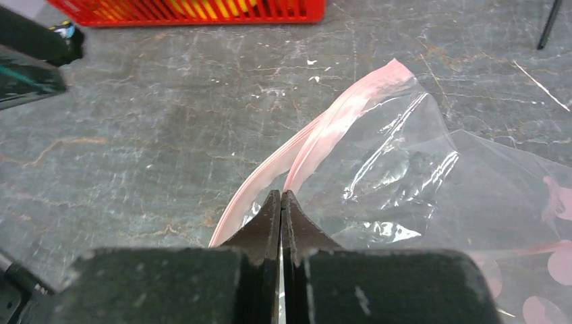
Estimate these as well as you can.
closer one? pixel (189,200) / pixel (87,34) pixel (189,200)
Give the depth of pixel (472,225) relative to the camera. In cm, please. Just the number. 25.2
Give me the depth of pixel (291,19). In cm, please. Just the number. 35.3
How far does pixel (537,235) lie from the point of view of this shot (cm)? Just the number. 24.0
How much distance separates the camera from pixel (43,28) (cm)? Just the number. 20.5
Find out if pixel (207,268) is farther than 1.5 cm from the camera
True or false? True
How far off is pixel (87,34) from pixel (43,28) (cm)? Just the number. 29.8
